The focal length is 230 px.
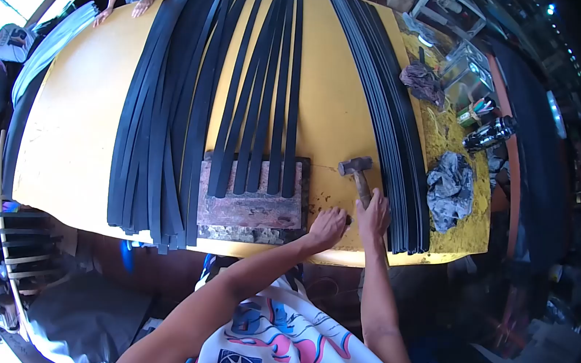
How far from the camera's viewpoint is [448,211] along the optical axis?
0.610m

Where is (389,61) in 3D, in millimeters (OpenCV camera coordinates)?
(384, -468, 716)

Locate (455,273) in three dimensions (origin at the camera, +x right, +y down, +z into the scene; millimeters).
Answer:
(1309, 656, 1289)

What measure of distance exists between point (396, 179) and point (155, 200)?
71.5cm

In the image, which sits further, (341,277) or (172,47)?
(341,277)

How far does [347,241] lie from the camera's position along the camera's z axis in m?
0.605

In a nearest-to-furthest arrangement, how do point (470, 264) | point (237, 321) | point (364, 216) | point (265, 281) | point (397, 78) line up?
point (237, 321) → point (265, 281) → point (364, 216) → point (397, 78) → point (470, 264)

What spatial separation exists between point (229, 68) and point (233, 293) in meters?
0.678

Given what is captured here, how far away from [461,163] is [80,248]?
2398mm

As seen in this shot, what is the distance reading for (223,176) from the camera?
0.584 m

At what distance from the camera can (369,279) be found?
449 millimetres

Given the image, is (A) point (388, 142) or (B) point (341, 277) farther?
(B) point (341, 277)

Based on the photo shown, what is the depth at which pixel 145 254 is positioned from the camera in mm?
1246

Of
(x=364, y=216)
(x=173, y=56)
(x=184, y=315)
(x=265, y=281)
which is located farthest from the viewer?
(x=173, y=56)

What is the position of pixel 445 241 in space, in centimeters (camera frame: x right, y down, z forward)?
(55.6, 19.1, 63.6)

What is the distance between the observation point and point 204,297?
0.899ft

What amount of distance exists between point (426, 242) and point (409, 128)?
0.378 metres

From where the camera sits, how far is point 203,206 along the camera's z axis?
56.6 centimetres

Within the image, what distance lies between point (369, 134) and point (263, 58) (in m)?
0.436

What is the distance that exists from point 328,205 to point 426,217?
33.5cm

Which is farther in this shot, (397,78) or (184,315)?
(397,78)

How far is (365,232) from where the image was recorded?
517 mm

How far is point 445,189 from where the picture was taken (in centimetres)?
61.1
